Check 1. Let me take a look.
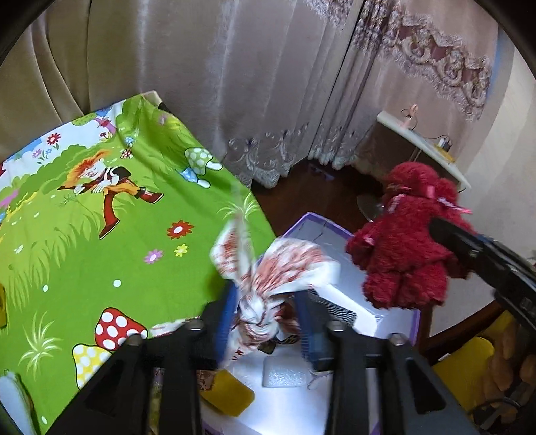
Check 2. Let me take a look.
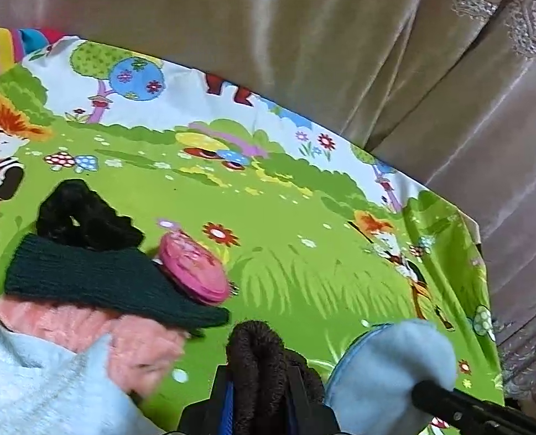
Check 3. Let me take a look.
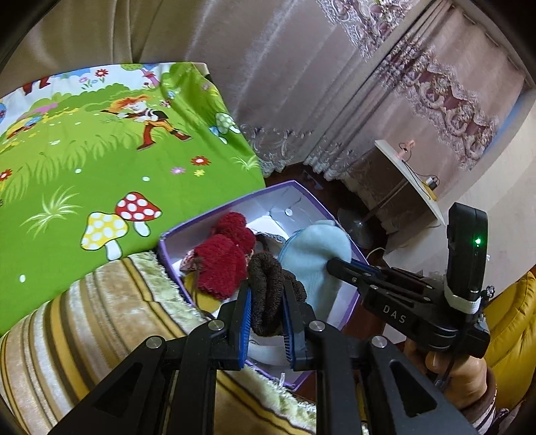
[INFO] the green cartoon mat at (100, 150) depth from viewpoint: 9.5 inches.
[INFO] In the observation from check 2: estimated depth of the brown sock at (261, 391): 4.0 inches.
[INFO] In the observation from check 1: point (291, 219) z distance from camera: 47.4 inches.
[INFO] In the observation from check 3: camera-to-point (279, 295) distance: 4.3 inches.
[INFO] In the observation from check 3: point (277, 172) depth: 59.4 inches.
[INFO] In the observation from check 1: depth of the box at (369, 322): 12.7 inches.
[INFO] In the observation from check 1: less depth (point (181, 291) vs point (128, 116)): Point (181, 291).
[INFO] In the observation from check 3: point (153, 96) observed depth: 15.8 inches.
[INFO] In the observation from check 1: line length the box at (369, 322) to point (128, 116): 26.1 inches.
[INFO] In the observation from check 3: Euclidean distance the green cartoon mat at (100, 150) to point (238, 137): 10.7 inches.
